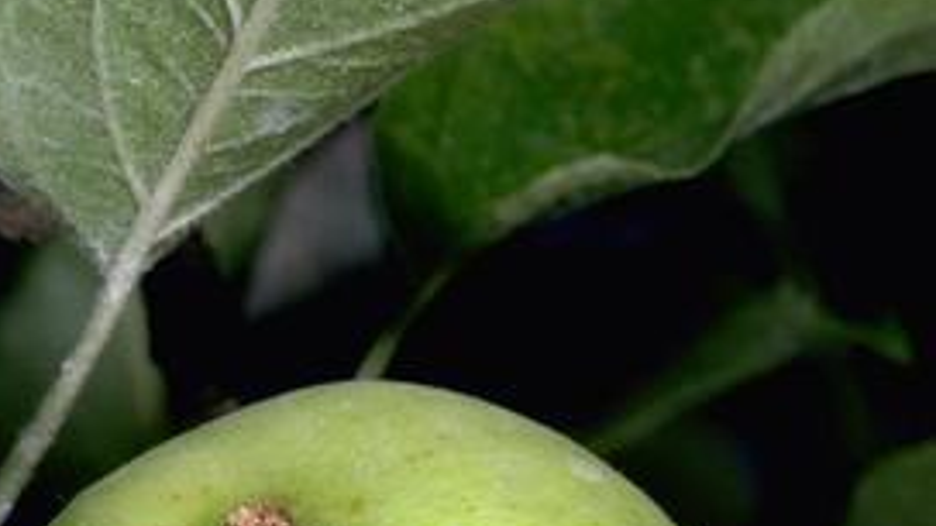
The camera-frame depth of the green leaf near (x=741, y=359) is forty centimetres.
